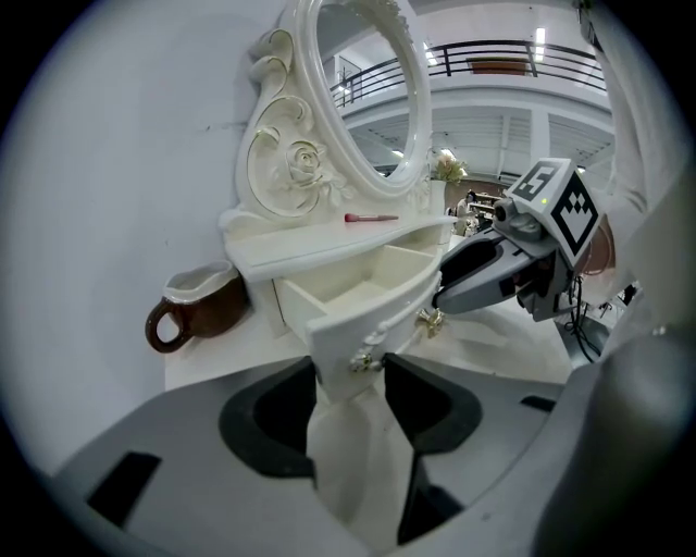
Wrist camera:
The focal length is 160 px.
distance from the knob seen at column 365, row 362 to point column 344, row 233 is roughly 15.3 cm
distance from point column 281, row 332 to point column 368, row 127 is roughly 365.9 cm
distance from point column 302, row 207 to point column 320, row 361 is roughly 22.6 cm
distance from point column 223, row 353 to point column 285, row 217 is roughly 18.7 cm
Compared with the knob seen at column 365, row 362, point column 368, row 127 is farther from the lens by 228.7 cm.
The z-distance from the camera to point column 285, row 217 is 21.5 cm.
Comparing point column 223, row 353 with point column 344, row 233, the nearer to the camera is point column 223, row 353.
Measured from the camera, point column 320, row 361 is 7.8 cm away.
